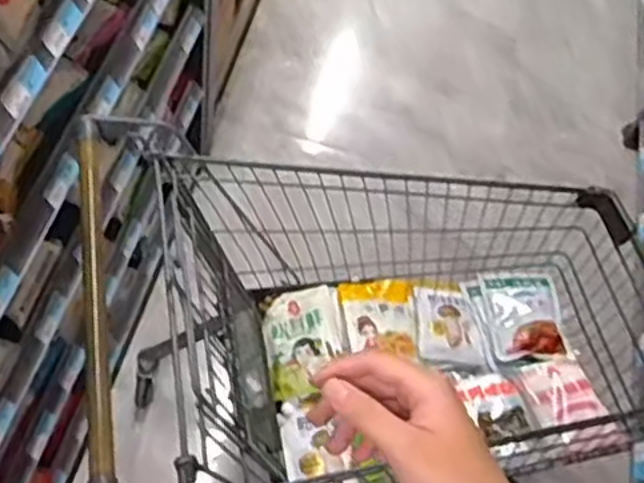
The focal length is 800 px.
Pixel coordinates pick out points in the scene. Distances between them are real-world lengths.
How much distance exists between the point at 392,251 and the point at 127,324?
2.087 feet

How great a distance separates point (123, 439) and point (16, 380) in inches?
21.01

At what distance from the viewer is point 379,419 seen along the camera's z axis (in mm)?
515

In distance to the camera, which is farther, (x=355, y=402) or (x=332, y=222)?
(x=332, y=222)

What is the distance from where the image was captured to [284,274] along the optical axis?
4.452ft

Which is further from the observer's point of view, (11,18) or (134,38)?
(134,38)

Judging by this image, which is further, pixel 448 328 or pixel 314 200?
pixel 448 328

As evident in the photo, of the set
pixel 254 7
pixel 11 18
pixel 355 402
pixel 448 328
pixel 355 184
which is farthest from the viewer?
pixel 254 7

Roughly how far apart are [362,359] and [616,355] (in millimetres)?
850

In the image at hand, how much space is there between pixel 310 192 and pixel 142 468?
2.497 feet

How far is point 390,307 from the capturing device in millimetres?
1368

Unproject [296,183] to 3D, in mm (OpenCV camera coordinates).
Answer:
(-38, -84, 1153)

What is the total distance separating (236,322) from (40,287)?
296 mm

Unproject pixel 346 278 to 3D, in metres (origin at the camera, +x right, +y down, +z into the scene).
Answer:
(0.038, 0.060, 1.376)

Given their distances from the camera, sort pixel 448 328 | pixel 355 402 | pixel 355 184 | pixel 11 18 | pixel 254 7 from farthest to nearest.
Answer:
pixel 254 7, pixel 448 328, pixel 355 184, pixel 11 18, pixel 355 402

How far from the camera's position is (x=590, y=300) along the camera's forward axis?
1317 millimetres

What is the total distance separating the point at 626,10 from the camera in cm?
249.7

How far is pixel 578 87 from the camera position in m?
2.344

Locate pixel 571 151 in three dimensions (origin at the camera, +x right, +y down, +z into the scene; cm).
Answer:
(66.7, -24.7, 224.4)

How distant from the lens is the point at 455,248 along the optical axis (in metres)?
1.364

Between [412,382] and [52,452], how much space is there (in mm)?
1087

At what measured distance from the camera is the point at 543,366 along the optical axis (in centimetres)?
131.8

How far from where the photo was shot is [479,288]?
1392mm
